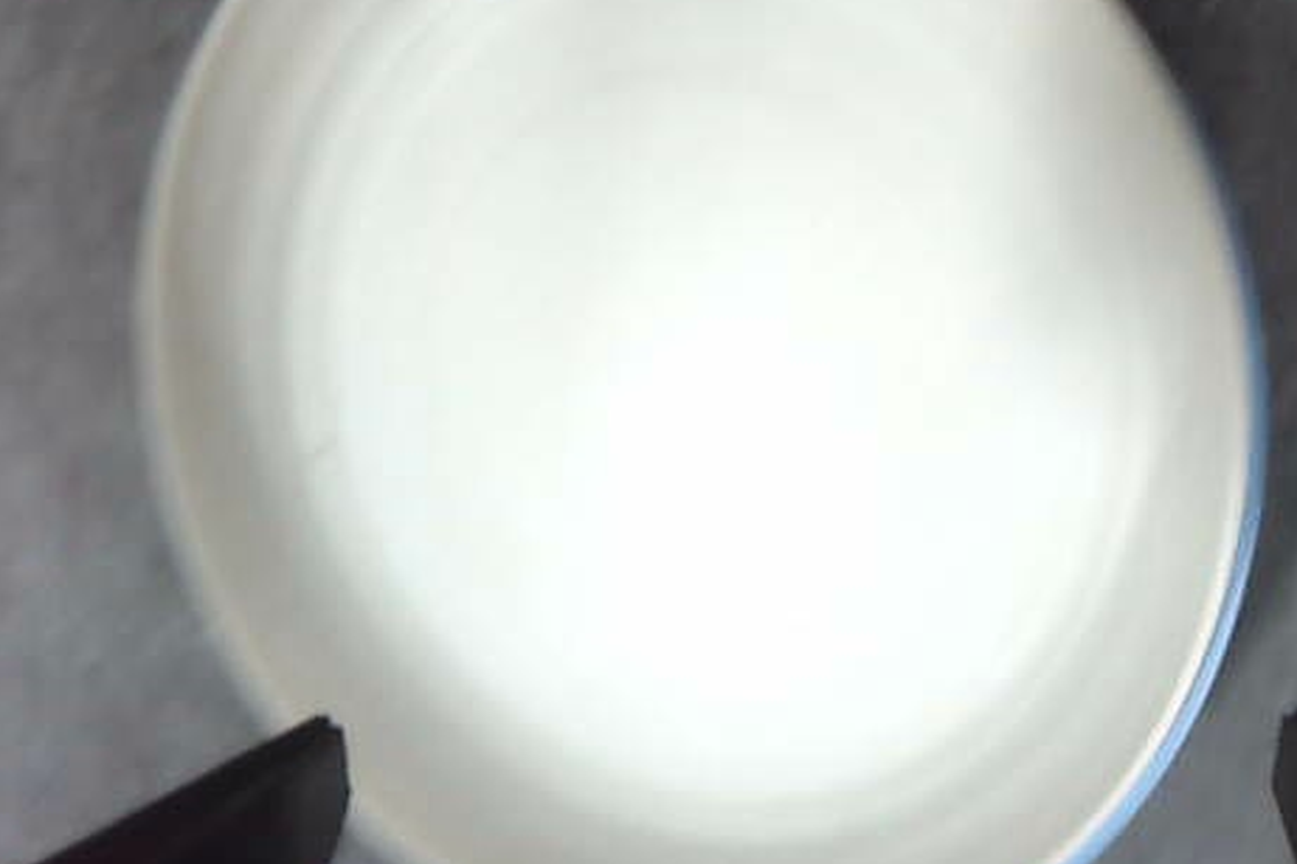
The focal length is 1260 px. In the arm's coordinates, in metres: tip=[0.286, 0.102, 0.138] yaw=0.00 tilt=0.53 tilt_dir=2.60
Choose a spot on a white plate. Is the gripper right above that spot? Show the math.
White plate: pixel (696, 325)
Spot straight below the gripper: (1083, 568)
Error right in the image ≈ -0.074 m
Error up in the image ≈ 0.040 m
Image right, in the arm's axes = (cos(yaw), sin(yaw)) = (cos(0.00), sin(0.00)) = (1.000, 0.000)
Image up, in the arm's axes = (-sin(yaw), cos(yaw)) = (0.000, 1.000)
Move = error right · image right + error up · image up = -0.074 · (1.000, 0.000) + 0.040 · (0.000, 1.000) = (-0.074, 0.040) m
Target = tip + move = (0.286, 0.102) + (-0.074, 0.040) = (0.212, 0.142) m
Distance to move = √((-0.074)² + 0.040²) = 0.084 m
Lined up (within 0.02 m)? 0.084 ≥ 0.02, so no
